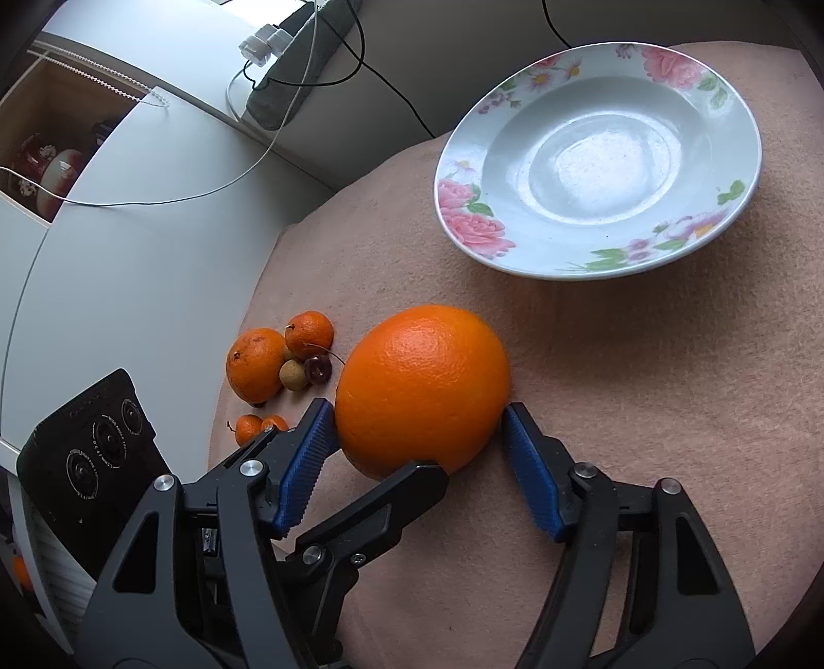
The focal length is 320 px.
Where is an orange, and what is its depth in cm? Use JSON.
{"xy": [425, 384], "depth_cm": 10.0}
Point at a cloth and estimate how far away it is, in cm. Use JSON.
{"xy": [685, 370], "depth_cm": 8.1}
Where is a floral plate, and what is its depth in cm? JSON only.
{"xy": [605, 161], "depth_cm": 12.8}
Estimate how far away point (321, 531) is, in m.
0.077
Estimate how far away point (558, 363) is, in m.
0.119
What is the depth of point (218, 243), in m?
0.414
